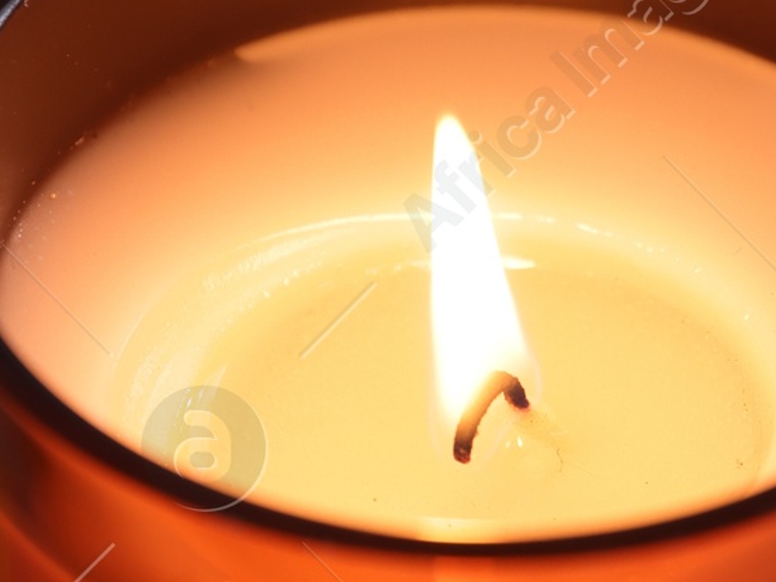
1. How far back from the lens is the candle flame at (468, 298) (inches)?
~13 in
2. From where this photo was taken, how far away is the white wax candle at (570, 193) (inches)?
~14 in
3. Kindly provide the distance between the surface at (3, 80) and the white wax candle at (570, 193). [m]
~0.04 m
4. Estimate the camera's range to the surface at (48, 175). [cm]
~34 cm
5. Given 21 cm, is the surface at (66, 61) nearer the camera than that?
No
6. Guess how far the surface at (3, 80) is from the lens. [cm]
~33 cm
